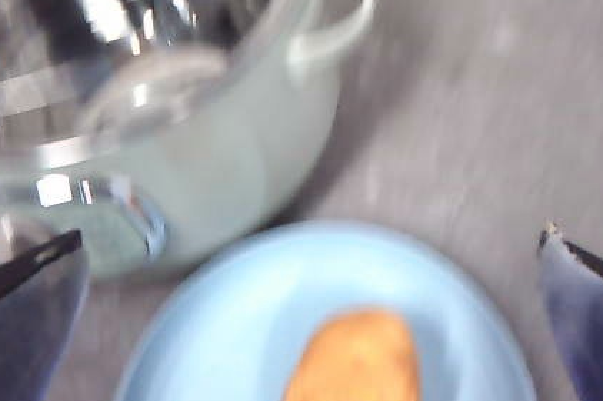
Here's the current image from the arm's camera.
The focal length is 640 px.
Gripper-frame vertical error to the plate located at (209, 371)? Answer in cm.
That's 17.2 cm down, gripper frame.
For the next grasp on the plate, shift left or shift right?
I'd say left.
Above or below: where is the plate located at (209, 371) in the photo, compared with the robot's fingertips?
In the photo, the plate located at (209, 371) is below the robot's fingertips.
